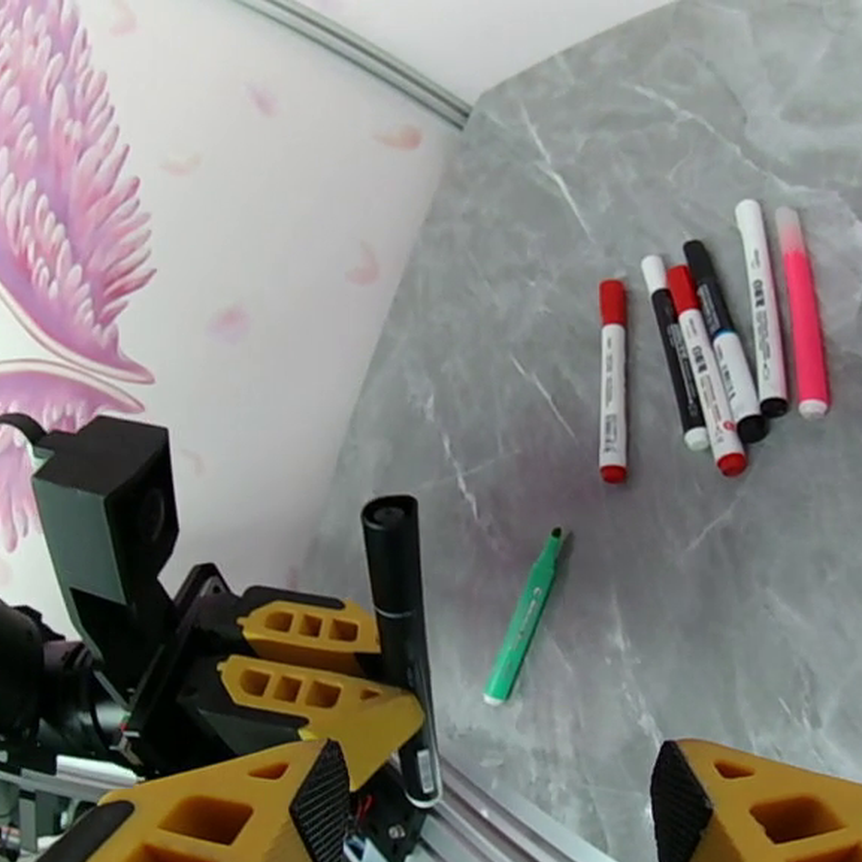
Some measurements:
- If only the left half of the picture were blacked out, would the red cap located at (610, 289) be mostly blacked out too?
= no
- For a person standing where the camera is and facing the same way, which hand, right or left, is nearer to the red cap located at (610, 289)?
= right
